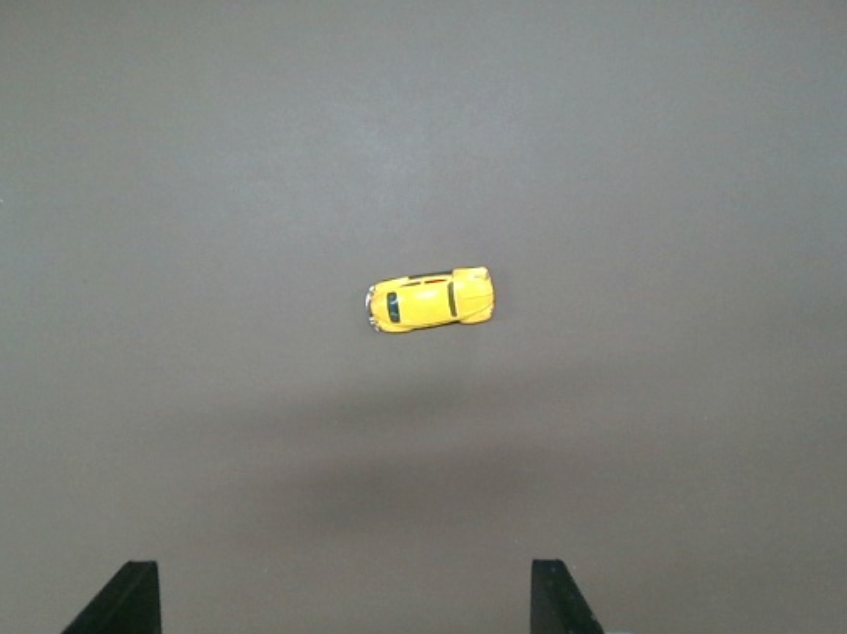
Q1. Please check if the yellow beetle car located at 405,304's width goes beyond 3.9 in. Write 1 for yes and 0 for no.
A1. 0

